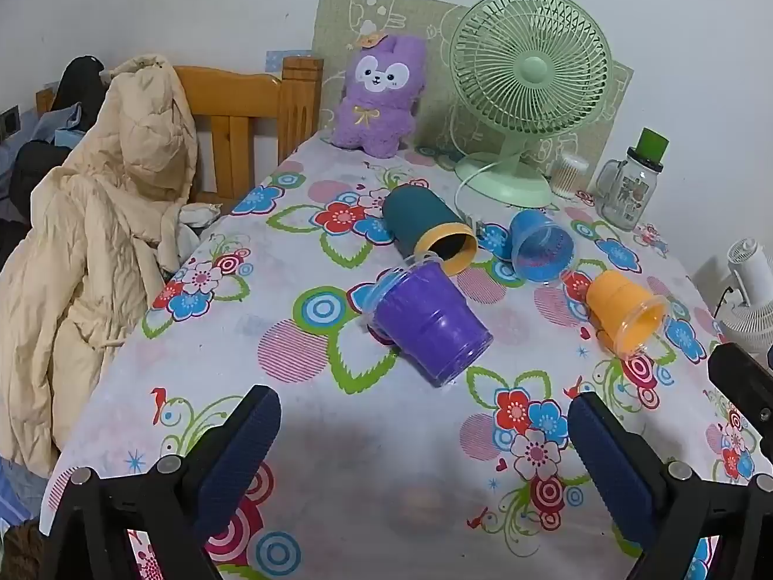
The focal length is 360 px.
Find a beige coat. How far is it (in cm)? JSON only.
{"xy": [148, 162], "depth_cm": 46.2}
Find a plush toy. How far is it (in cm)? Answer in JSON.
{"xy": [386, 72], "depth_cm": 50.8}
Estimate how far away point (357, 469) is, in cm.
20.7
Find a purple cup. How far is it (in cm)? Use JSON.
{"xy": [415, 305], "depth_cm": 25.5}
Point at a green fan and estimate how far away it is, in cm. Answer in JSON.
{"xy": [529, 57], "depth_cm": 36.3}
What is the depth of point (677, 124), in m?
0.56
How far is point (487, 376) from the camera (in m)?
0.29
